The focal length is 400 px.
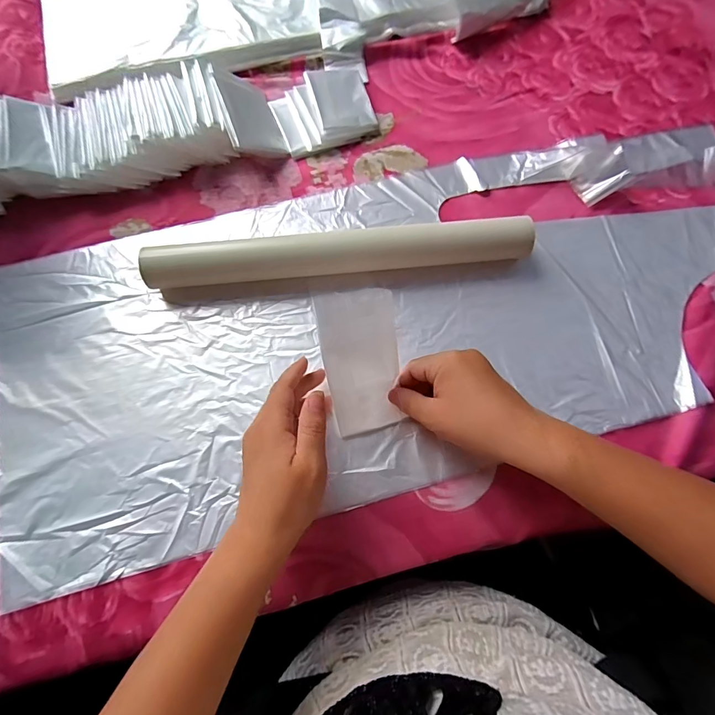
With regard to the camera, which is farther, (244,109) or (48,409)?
(244,109)

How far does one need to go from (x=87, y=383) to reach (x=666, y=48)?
0.731 meters

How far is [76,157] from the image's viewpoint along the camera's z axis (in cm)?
39.5

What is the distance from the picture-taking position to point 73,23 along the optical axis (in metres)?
0.474

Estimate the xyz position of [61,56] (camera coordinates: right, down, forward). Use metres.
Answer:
(-0.334, -0.340, 0.454)

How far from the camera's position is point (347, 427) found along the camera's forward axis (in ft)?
1.117

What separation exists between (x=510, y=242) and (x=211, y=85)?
341mm

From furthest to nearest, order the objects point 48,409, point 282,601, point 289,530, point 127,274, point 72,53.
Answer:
point 72,53, point 127,274, point 48,409, point 282,601, point 289,530

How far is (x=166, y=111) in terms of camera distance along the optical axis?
0.402m

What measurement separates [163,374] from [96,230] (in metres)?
0.177

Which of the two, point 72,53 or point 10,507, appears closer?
point 10,507

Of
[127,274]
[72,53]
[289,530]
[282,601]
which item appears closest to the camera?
[289,530]

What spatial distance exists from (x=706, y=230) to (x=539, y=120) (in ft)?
0.681

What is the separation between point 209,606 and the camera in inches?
9.55

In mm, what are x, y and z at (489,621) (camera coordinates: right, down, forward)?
(103, 206, 313)

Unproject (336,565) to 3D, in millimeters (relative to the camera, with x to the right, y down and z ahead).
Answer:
(-17, 170, 328)

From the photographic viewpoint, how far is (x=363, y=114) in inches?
17.38

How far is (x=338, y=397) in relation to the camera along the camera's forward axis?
0.325m

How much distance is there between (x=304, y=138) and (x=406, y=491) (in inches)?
14.85

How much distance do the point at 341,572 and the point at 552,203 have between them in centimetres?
41.1

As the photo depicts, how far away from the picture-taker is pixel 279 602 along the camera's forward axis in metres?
0.320

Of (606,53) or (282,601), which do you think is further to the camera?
(606,53)

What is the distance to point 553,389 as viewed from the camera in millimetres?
363
